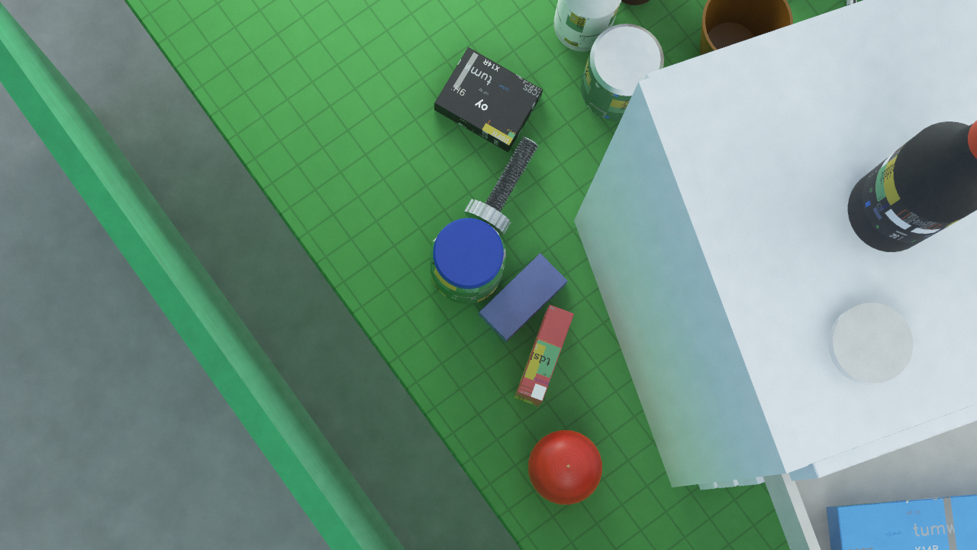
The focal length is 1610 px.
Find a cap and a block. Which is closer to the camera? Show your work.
Cap: pixel (870, 344), depth ≈ 110.6 cm
Block: pixel (523, 297), depth ≈ 164.4 cm
Comparison: 110.6 < 164.4
Closer: cap
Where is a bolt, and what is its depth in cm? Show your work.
Location: (503, 189)
Endpoints: (484, 221), (530, 140)
Apparent size = sqrt((530 - 484)^2 + (221 - 140)^2) = 93 px
True size ≈ 10.1 cm
Distance from the camera = focal length * true size / apparent size = 1610 * 10.1 / 93 = 174.8 cm
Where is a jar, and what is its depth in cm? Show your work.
Location: (467, 260)
Endpoints: (430, 260), (504, 260)
Apparent size = 504 - 430 = 74 px
True size ≈ 7.2 cm
Distance from the camera = focal length * true size / apparent size = 1610 * 7.2 / 74 = 156.6 cm
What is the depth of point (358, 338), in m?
2.311
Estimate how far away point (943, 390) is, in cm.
111.7
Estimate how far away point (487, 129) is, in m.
1.662
